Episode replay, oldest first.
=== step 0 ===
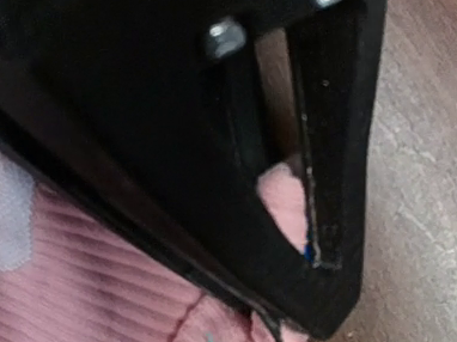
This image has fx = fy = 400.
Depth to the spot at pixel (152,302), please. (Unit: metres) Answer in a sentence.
The range from the camera to the spot at pixel (152,302) is 0.102 meters.
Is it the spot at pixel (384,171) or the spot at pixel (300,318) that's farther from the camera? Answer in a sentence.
Of the two, the spot at pixel (384,171) and the spot at pixel (300,318), the farther is the spot at pixel (384,171).
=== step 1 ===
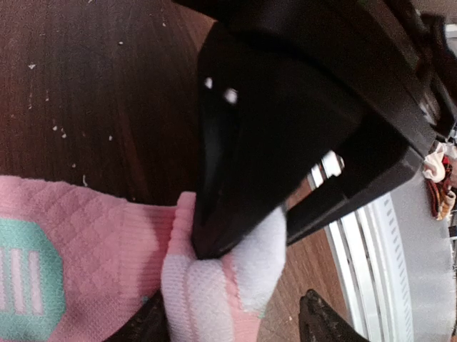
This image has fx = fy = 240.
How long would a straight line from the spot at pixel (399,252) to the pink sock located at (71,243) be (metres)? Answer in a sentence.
The direct distance between the spot at pixel (399,252) and the pink sock located at (71,243) works out to 0.300 meters.
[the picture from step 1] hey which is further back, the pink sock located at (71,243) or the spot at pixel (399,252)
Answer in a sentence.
In terms of distance to the camera, between the pink sock located at (71,243) and the spot at pixel (399,252) the larger belongs to the spot at pixel (399,252).
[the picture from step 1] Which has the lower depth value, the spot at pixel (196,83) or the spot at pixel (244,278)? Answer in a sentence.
Of the two, the spot at pixel (196,83) and the spot at pixel (244,278), the one nearest the camera is the spot at pixel (244,278).
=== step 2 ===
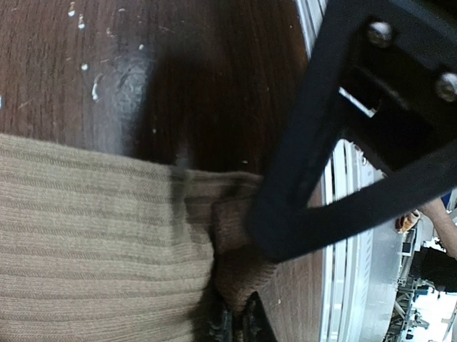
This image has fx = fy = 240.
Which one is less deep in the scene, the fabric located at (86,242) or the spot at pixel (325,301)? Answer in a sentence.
Between the fabric located at (86,242) and the spot at pixel (325,301), the one that comes first in depth is the fabric located at (86,242).
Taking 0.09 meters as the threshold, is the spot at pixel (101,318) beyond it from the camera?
no
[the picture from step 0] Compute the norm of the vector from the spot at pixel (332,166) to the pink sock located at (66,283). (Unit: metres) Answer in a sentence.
From the spot at pixel (332,166) to the pink sock located at (66,283) it is 0.085 meters.
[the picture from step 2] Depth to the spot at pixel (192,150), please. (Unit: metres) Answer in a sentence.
Measured from the camera, the spot at pixel (192,150) is 0.086 meters away.
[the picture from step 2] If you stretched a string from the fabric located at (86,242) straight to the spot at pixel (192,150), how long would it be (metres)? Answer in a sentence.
The direct distance between the fabric located at (86,242) and the spot at pixel (192,150) works out to 0.049 meters.
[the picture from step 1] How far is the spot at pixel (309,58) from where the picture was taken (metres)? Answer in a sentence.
The spot at pixel (309,58) has a depth from the camera of 0.033 meters.
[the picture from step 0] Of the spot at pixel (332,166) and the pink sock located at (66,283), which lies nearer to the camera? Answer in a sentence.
For the spot at pixel (332,166) versus the pink sock located at (66,283), closer to the camera is the spot at pixel (332,166).
